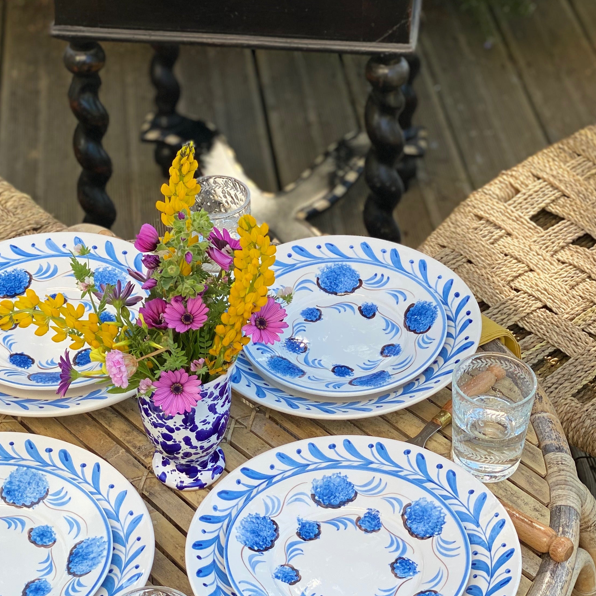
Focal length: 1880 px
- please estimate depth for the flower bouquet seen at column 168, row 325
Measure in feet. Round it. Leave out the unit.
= 5
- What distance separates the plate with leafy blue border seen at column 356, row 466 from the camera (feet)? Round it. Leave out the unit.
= 5
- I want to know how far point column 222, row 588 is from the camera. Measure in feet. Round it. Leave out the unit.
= 5
